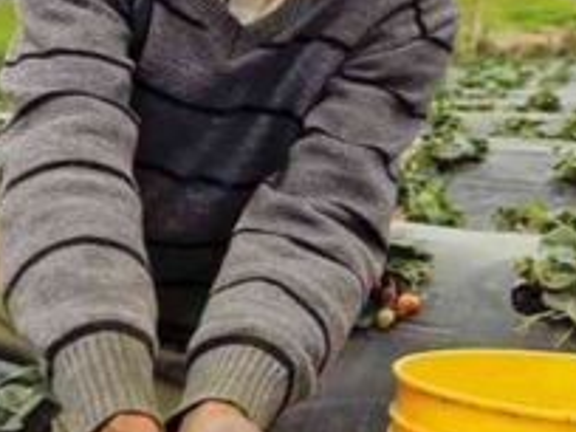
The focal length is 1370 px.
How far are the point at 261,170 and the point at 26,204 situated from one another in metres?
0.58

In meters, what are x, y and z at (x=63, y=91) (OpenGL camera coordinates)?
(-0.35, 0.19, -2.14)

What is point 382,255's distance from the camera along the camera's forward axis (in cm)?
241

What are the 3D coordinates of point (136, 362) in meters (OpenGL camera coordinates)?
(-0.20, -0.19, -1.82)

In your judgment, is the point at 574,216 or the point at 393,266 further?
the point at 574,216

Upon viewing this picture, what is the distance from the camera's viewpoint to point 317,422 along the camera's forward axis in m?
2.79

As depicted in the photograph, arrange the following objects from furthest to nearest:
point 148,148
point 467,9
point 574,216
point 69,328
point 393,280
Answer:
1. point 467,9
2. point 574,216
3. point 393,280
4. point 148,148
5. point 69,328

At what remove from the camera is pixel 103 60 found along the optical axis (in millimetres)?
2199

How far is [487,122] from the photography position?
28.6ft

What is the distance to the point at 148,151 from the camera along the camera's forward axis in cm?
245

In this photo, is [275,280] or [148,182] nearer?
[275,280]

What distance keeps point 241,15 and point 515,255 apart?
113 centimetres

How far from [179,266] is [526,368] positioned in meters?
0.69

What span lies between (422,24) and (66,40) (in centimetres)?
67

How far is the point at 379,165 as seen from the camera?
238cm

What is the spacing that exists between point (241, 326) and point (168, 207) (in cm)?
59

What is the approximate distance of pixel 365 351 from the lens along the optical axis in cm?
296

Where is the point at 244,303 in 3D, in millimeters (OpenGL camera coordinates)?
(-63, -126, -1990)

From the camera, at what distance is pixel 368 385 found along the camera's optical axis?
2.85m

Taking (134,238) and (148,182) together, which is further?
(148,182)

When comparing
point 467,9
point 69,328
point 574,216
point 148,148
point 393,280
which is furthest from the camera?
point 467,9

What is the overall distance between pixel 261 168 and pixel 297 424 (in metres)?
0.60

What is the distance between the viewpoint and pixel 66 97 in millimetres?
2130
